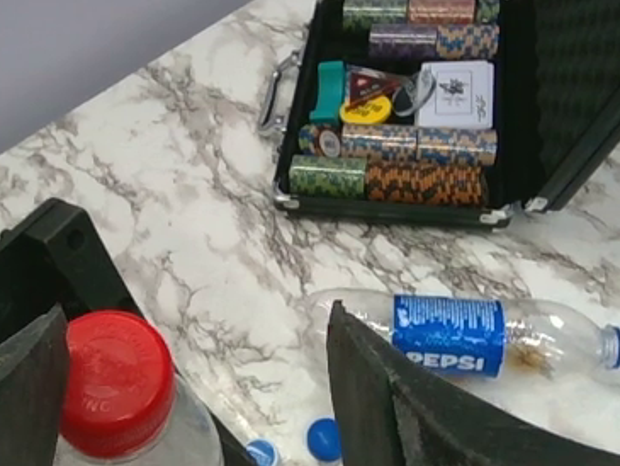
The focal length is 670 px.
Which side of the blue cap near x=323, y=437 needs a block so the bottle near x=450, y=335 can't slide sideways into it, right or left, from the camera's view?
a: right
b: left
a: right
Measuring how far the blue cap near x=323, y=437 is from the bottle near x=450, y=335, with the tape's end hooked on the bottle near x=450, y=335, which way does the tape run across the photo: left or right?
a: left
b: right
a: left
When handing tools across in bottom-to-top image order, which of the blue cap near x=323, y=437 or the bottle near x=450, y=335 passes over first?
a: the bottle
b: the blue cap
b: the blue cap
